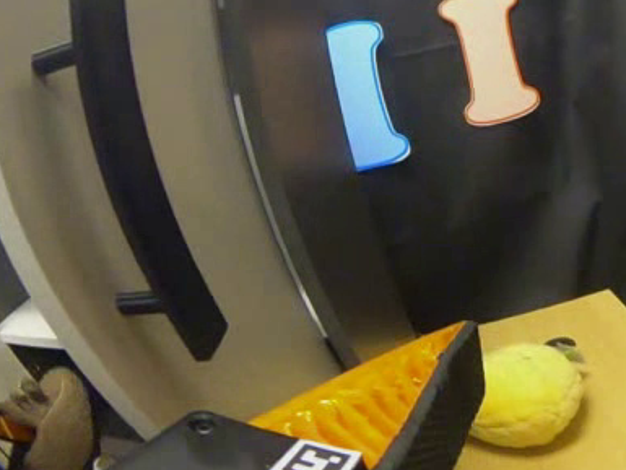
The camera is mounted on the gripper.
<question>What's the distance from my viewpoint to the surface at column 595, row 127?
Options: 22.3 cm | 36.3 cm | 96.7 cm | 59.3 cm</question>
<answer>96.7 cm</answer>
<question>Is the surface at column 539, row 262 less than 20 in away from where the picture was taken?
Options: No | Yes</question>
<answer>No</answer>
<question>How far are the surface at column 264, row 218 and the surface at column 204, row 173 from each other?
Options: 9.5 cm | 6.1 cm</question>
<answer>6.1 cm</answer>
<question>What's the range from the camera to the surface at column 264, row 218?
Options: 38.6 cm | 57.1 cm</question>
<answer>38.6 cm</answer>
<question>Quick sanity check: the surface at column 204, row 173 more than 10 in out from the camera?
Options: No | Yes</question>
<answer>Yes</answer>
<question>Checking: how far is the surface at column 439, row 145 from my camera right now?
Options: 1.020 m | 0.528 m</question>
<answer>1.020 m</answer>
